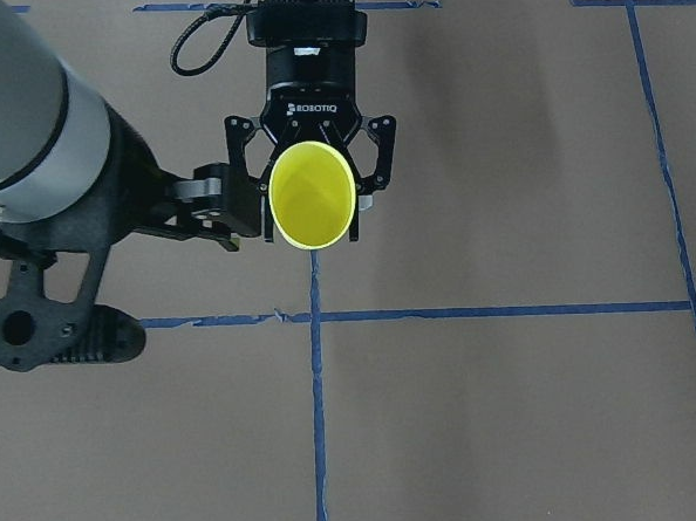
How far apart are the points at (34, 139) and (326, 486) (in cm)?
54.3
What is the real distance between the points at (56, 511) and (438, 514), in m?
0.35
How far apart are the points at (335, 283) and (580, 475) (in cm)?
30.7
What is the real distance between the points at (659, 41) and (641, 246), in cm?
28.4
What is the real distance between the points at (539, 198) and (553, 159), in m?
0.05
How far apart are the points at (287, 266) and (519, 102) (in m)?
0.34
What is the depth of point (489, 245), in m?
0.88
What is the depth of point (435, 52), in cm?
97.6
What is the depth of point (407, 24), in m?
0.99
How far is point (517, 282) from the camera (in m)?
0.86
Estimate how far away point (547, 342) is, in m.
0.84
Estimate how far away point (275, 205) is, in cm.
62.0
